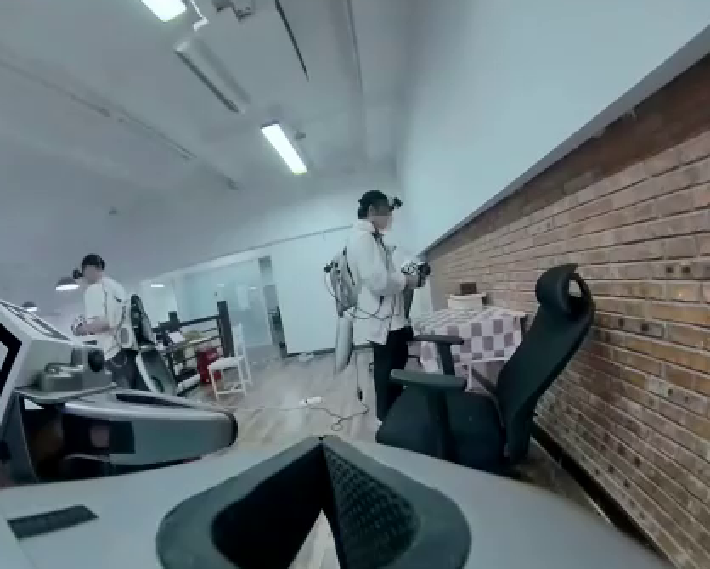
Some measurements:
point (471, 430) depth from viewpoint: 0.88 m.
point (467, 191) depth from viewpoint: 1.70 m.
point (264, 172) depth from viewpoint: 4.15 m.
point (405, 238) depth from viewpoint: 4.12 m.
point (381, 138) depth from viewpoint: 3.57 m.
